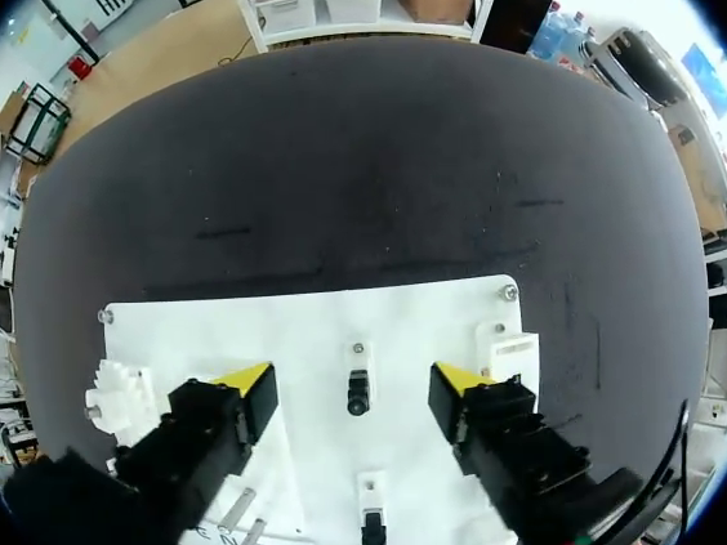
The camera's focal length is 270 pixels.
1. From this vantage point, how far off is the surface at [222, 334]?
0.14 metres
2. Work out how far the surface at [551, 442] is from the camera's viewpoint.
0.05 metres
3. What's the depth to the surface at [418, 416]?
0.13 metres
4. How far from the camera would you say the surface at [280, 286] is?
0.15 metres
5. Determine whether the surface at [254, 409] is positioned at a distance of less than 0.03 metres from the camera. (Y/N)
N
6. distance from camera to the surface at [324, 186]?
0.16 metres
